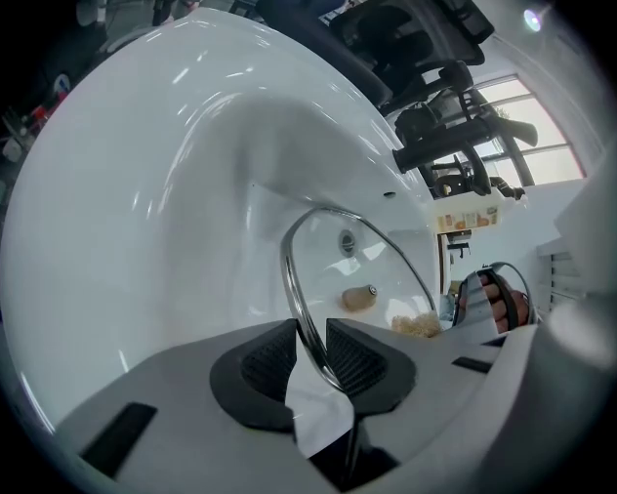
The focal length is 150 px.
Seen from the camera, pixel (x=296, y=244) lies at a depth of 0.216 m.
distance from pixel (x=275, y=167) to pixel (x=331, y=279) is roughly 0.197 m
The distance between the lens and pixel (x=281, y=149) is 0.142 m.
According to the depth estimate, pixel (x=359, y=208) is 0.265 m from the camera.
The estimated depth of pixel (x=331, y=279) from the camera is 0.255 m.
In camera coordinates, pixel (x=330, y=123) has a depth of 0.122 m.
